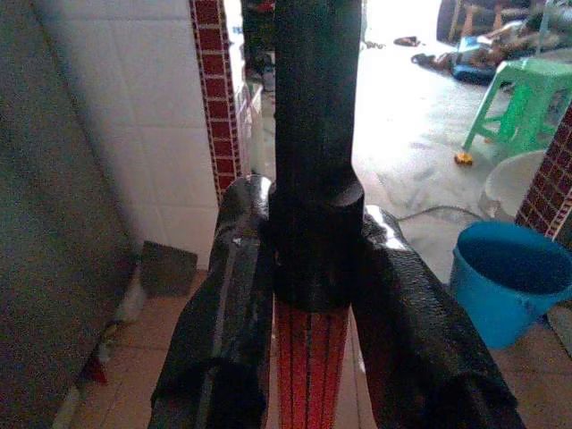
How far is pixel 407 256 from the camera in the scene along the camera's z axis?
7.7 cm

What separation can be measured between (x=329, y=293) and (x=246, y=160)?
97.9cm

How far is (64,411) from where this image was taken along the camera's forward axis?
2.620 ft

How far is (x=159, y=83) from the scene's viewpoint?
2.800ft

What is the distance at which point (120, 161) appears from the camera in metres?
0.99

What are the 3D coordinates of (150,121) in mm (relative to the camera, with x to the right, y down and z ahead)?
(-345, -227, 912)

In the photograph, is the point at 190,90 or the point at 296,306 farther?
the point at 190,90

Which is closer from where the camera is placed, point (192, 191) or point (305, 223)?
point (305, 223)

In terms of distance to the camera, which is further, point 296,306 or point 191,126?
point 191,126

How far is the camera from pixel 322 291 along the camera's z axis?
0.287 ft

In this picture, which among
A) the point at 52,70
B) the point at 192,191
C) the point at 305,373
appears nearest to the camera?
the point at 305,373

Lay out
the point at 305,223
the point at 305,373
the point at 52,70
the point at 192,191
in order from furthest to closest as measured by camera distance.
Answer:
the point at 192,191
the point at 52,70
the point at 305,373
the point at 305,223

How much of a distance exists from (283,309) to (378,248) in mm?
29

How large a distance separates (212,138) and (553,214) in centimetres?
94.1

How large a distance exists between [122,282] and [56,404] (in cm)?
32.4

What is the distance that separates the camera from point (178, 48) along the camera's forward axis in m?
0.80

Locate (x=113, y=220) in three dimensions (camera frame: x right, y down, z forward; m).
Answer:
(-0.464, 0.019, 0.964)

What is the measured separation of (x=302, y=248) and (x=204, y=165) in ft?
3.02

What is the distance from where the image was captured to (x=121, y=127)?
3.047 ft

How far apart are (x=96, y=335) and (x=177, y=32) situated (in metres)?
0.73

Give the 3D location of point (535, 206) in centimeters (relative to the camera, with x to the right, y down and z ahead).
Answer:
(73.7, -2.1, 108.8)

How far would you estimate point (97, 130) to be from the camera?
3.092 feet

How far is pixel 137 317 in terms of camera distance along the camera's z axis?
103.9cm
